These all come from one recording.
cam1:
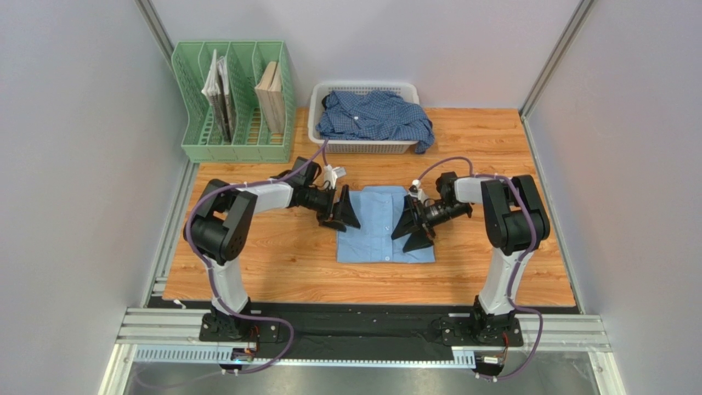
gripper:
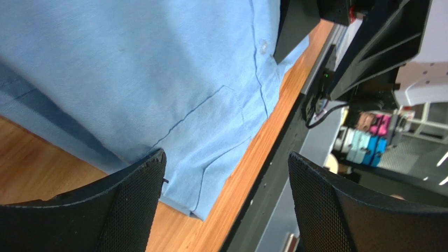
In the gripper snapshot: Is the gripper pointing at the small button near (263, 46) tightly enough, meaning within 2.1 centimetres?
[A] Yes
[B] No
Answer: B
